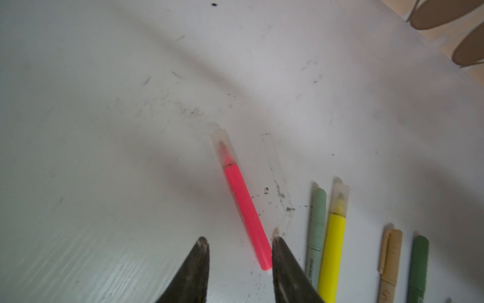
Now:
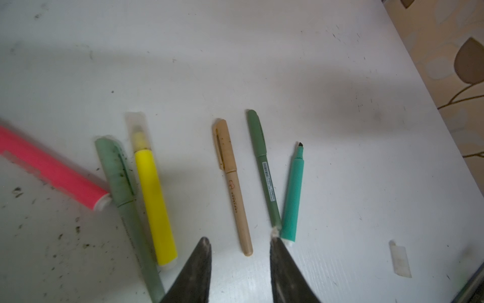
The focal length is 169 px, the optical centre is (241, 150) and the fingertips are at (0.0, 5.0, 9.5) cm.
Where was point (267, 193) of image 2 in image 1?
out of view
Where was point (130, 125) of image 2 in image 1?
[337, 189]
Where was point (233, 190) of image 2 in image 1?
[385, 301]
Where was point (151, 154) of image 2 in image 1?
[344, 223]
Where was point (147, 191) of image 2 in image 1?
[333, 253]
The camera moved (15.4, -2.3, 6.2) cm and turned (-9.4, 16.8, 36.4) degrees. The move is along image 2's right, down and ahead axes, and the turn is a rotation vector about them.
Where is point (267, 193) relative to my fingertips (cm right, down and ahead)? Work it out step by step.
Match in image 1: out of view, so can't triangulate
Depth ≈ 19.3 cm
Right of the camera ≈ 3.0 cm
Down from the camera ≈ 4.5 cm
From the fingertips = (right, down, depth) - fingertips = (3.0, 4.5, 19.3) - (0.0, 5.0, 9.5) = (3.0, -0.5, 9.8) cm
Between the fingers? no
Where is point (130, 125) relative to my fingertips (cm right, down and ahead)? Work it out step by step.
Match in image 1: (337, 189)
Lens distortion: small
Corrected for the turn = (337, 189) rotated by (9.4, -16.8, -36.4) degrees = (278, 117)
Parallax in x = 278 - 130 = 148 px
Pixels from centre = 278 - 241 = 37 px
Depth = (focal length × move right - pixels from centre × move ahead) / parallax = (169 × 15.4 - 37 × 6.2) / 148 = (2602.6 - 229.4) / 148 = 2373.2 / 148 = 16.0 cm
Right of the camera ≈ -10.5 cm
Down from the camera ≈ -2.2 cm
From the fingertips = (right, down, depth) - fingertips = (-10.5, -2.2, 16.0) - (0.0, 5.0, 9.5) = (-10.5, -7.2, 6.5) cm
Between the fingers? no
